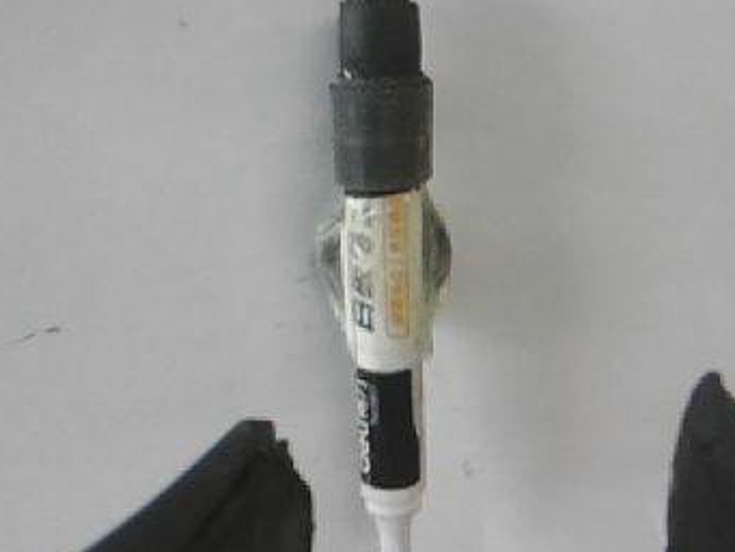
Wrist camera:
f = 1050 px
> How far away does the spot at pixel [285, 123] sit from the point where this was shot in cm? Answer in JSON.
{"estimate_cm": 22.9}
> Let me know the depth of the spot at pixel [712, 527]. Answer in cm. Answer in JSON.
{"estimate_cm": 10.5}
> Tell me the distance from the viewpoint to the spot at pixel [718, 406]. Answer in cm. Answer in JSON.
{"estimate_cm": 11.2}
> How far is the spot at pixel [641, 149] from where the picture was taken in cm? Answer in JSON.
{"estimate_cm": 23.5}
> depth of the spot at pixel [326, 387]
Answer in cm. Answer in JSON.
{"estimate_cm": 25.4}
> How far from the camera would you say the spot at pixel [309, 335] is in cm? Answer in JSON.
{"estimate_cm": 24.9}
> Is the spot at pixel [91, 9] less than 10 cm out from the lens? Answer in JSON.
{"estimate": false}
